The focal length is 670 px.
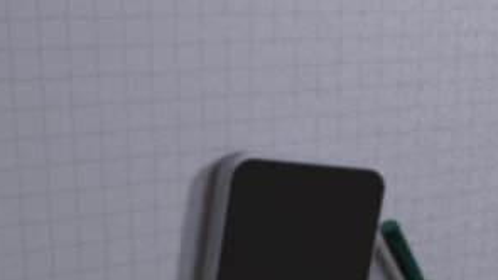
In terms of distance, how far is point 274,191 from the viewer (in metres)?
0.248

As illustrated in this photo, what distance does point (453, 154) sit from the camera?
0.298m

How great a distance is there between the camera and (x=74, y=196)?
0.220 meters

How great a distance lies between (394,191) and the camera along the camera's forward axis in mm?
286

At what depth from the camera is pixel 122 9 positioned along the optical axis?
22.0 cm

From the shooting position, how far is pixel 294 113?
0.846ft

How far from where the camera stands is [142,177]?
23.1cm

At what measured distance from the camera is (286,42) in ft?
0.827

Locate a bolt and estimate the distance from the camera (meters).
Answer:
(407, 268), 0.282 meters
